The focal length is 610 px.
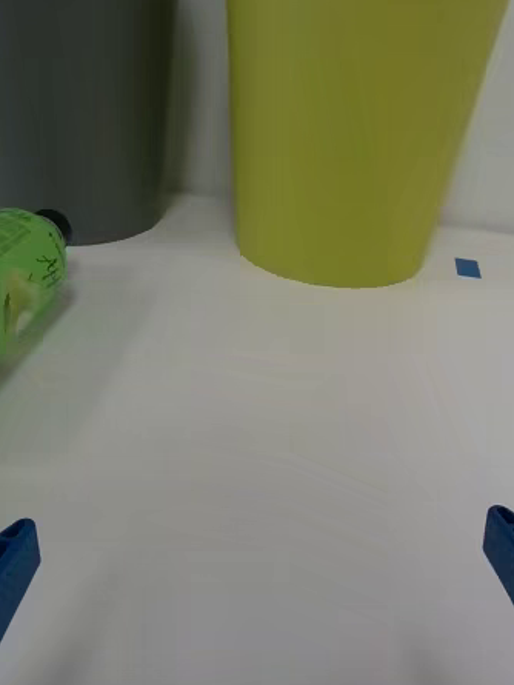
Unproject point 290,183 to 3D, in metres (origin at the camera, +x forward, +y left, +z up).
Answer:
(0.415, -0.023, 0.108)

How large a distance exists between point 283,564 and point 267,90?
297 mm

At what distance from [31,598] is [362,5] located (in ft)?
1.114

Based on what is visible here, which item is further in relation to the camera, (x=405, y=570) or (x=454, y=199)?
(x=454, y=199)

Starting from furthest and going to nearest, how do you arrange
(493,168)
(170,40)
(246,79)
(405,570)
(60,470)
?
(493,168) > (170,40) > (246,79) > (60,470) > (405,570)

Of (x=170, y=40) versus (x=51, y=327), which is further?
(x=170, y=40)

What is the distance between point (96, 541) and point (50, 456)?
2.23 inches

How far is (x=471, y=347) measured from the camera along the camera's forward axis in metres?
0.388

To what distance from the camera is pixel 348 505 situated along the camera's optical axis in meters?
0.261

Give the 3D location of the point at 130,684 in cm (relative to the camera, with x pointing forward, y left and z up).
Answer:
(18.8, 4.0, -10.8)

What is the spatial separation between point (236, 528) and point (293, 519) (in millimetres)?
25

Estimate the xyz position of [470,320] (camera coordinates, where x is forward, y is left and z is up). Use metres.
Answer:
(0.420, -0.149, 0.015)

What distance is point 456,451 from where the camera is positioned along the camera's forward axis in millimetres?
297

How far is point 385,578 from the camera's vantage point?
0.754 ft

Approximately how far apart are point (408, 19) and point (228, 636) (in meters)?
0.333

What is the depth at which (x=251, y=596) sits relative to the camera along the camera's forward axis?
219mm

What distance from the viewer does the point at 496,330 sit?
41.2 cm

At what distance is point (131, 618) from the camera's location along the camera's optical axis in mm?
208

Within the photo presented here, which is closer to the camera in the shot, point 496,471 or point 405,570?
point 405,570

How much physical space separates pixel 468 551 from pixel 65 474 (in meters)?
0.175

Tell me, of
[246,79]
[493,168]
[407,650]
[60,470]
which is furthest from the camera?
[493,168]

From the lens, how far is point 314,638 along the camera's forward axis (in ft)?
0.677

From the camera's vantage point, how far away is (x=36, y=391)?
0.315 meters
